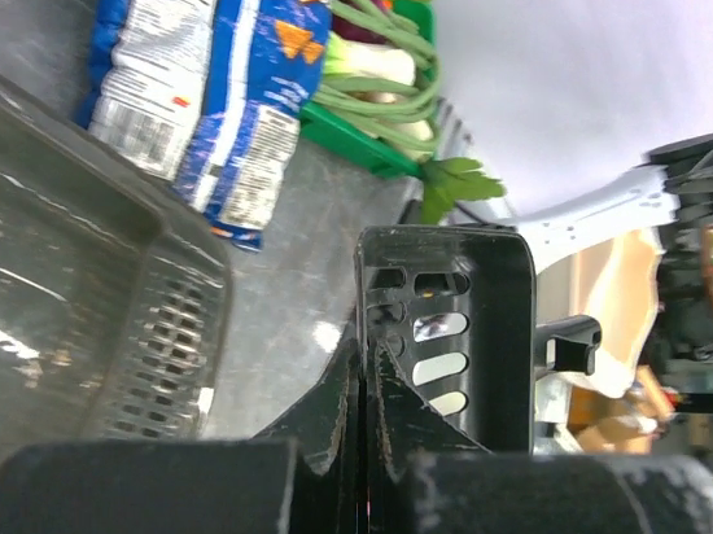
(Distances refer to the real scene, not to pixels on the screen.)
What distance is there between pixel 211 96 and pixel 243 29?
0.067 meters

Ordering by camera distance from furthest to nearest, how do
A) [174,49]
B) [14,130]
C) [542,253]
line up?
[542,253]
[174,49]
[14,130]

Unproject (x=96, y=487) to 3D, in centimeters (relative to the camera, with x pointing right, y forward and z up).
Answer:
(-1.7, 3.2, -1.4)

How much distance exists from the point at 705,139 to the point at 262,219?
47.5 cm

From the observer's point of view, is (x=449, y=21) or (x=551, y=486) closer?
(x=551, y=486)

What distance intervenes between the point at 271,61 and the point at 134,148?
13.1 centimetres

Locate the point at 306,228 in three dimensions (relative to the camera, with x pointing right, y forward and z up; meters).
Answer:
(-0.051, 0.525, 0.039)

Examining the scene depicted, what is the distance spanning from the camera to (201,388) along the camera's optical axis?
333 millimetres

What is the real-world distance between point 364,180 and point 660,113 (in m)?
0.439

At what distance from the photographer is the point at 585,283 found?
75.5cm

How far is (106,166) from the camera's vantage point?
0.973ft

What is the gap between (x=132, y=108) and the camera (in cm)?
34.3

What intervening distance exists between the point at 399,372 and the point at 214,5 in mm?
368

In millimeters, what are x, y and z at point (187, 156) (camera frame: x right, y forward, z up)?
(-122, 371, 80)

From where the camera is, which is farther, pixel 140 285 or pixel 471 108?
pixel 471 108

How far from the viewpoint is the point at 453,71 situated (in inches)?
29.13

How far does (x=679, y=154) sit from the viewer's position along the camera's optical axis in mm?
536

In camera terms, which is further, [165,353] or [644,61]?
[644,61]

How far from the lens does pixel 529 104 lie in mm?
747

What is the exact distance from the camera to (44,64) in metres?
0.359

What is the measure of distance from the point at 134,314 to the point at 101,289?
69mm

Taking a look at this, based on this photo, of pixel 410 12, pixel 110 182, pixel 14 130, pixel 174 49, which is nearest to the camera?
pixel 14 130

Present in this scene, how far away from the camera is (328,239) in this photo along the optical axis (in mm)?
547
